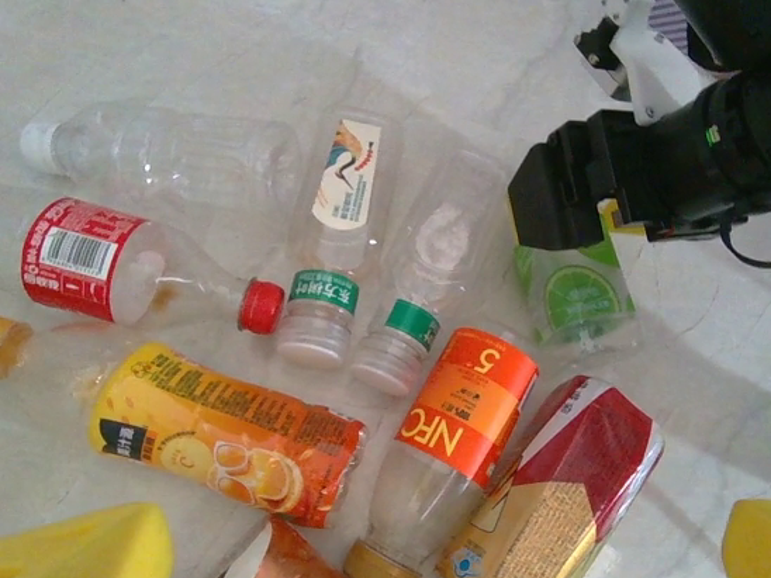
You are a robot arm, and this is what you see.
Which way would a fan aimed from the amber cap seen at (383, 574) at the yellow-and-orange juice-labelled bottle seen at (225, 436) push the air, right or left as seen by the camera?
left
A horizontal scan of the image sees the yellow-and-orange juice-labelled bottle seen at (225, 436) before the amber cap seen at (383, 574). At which edge, left or right, does the scan finish?
right
Going from the bottom of the image toward the top, which do you get to later: the yellow-and-orange juice-labelled bottle seen at (225, 436) or the amber cap seen at (383, 574)?
the yellow-and-orange juice-labelled bottle
If you read the photo like a line of Hebrew text, does the red-and-tan-labelled bottle seen at (563, 504) come before or after the middle?
before
